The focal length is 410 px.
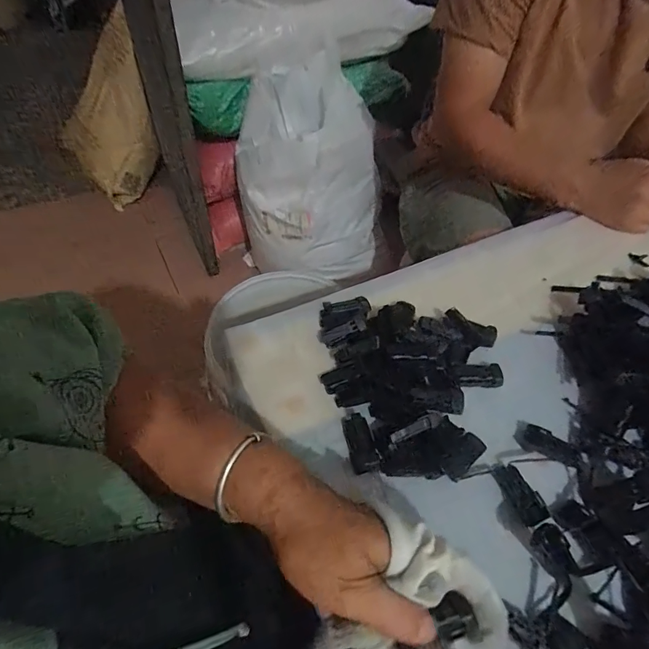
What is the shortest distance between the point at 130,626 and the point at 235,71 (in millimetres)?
1051

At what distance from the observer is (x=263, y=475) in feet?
0.816

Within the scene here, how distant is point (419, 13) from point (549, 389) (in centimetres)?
101.7

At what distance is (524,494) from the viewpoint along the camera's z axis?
325mm

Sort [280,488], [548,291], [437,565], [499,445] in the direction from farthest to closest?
[548,291] → [499,445] → [280,488] → [437,565]

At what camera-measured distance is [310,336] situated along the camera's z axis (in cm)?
42.7

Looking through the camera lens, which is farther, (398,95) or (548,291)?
(398,95)

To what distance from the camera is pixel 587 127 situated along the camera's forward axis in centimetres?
73.6

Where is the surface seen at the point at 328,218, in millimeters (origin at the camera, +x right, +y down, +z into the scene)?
(9, -253, 1001)

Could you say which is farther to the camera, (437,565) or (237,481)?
(237,481)

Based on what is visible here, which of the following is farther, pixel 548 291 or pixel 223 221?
pixel 223 221

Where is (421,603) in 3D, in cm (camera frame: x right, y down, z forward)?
(4.9, 14.1, 20.5)

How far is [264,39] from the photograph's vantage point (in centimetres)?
94.9

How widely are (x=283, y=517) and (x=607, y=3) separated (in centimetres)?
79.6

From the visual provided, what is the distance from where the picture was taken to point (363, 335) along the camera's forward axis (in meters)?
0.400

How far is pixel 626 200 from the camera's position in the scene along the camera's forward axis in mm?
542

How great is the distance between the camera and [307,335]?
0.427 meters

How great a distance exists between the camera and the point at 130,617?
194 mm

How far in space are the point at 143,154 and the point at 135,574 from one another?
1332 mm

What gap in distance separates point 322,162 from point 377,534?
32.89 inches

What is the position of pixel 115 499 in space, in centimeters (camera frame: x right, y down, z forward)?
(-11.2, 9.4, 22.3)

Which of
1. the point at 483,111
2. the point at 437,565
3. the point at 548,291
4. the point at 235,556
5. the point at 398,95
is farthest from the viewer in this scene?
the point at 398,95

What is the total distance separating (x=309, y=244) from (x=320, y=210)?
0.280 ft
